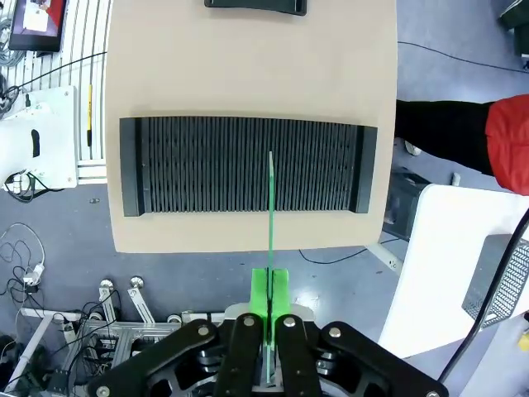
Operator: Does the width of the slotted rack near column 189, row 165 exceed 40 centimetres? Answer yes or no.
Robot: No.
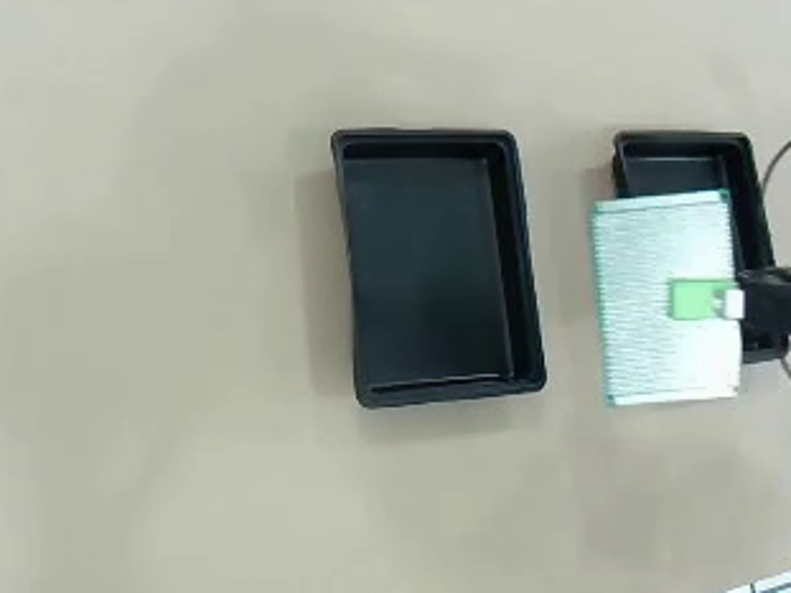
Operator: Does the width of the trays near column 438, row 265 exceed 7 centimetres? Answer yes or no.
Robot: Yes.
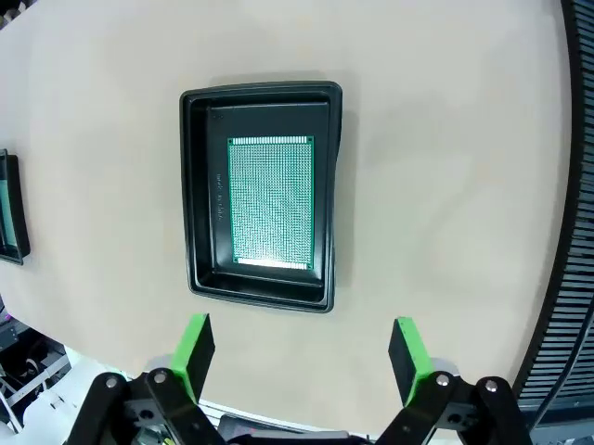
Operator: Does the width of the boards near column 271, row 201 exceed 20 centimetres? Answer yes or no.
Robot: No.
